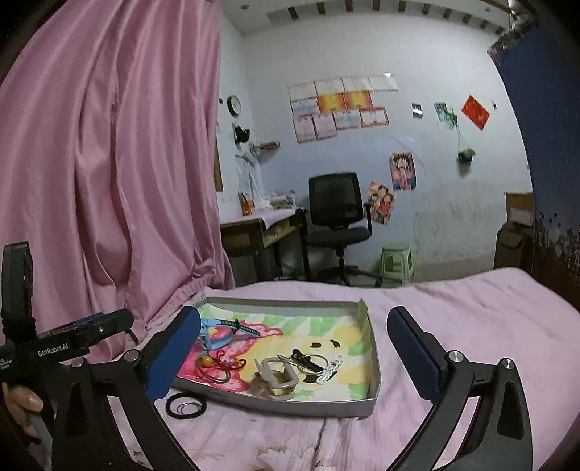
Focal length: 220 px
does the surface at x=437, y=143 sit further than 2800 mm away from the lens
Nope

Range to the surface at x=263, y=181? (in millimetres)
2189

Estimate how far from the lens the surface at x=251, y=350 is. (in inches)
13.0

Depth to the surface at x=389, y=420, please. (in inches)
6.7

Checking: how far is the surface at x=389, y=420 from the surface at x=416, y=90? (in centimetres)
257.7

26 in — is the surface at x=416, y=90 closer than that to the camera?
Nope

